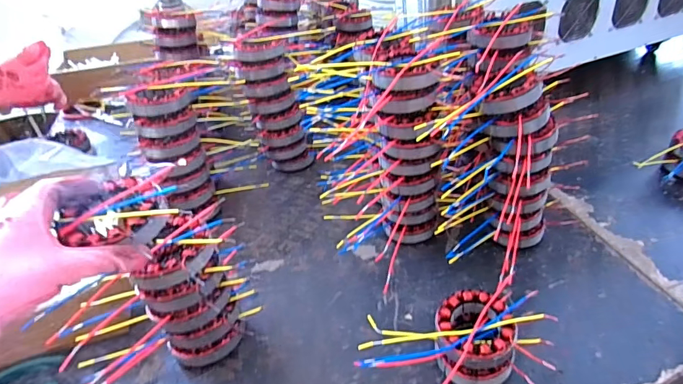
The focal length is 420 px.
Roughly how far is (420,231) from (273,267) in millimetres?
227

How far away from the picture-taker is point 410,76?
47.8 centimetres

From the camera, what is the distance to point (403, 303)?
566 millimetres

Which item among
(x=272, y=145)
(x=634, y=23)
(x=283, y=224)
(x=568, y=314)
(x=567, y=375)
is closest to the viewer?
(x=567, y=375)

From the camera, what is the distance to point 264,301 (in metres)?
0.593

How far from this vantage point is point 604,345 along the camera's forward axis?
47.2 cm

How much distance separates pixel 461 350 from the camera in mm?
437

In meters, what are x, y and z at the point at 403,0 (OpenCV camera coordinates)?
(0.162, -0.496, 1.048)

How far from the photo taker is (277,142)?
2.640 ft

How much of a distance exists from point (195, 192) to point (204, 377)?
299mm

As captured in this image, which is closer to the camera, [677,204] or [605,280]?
[605,280]

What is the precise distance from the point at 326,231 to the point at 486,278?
0.855 feet

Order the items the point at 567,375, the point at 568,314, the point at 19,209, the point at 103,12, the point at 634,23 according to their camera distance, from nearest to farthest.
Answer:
the point at 19,209 → the point at 567,375 → the point at 568,314 → the point at 634,23 → the point at 103,12

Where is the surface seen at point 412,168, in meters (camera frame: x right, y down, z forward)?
(0.098, -0.032, 0.562)

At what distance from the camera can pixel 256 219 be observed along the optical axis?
741 mm

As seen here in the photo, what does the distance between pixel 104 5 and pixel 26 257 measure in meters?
1.769

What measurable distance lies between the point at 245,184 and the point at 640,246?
2.219 ft

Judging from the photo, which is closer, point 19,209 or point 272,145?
point 19,209

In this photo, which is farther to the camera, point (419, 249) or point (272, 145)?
point (272, 145)

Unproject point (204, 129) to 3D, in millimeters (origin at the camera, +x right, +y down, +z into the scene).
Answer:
(-248, -118, 801)

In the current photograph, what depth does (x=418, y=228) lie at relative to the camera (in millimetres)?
636

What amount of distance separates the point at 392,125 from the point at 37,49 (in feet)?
2.133

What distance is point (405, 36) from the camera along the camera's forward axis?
57.2cm
